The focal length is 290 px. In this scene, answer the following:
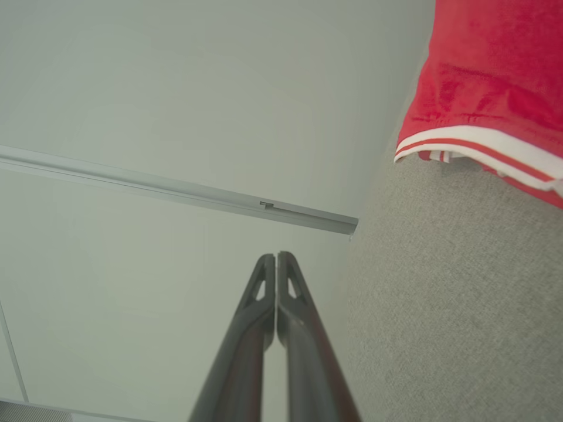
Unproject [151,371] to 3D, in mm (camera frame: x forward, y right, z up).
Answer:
(948, -460, -565)

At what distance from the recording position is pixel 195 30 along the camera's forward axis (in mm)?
605

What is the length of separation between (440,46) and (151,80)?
2.001 ft

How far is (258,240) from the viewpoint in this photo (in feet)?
2.596

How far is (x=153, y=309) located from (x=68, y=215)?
360 millimetres

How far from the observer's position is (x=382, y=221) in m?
0.343

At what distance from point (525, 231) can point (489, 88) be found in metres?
0.081

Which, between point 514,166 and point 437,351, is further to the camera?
point 437,351

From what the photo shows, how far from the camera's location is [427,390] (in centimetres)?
19.9

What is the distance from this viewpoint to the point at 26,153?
2.210 feet

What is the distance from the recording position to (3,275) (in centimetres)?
79.8

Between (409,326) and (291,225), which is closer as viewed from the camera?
(409,326)

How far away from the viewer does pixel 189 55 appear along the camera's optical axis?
62.1cm

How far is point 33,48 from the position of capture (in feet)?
1.971

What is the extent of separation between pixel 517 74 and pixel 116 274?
3.036 ft

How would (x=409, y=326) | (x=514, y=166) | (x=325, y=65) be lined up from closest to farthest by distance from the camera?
(x=514, y=166) < (x=409, y=326) < (x=325, y=65)

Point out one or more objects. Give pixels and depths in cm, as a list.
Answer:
- garment (530, 75): 13.9 cm

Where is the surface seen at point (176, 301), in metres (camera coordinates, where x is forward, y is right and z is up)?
(0.850, -0.322, -0.277)
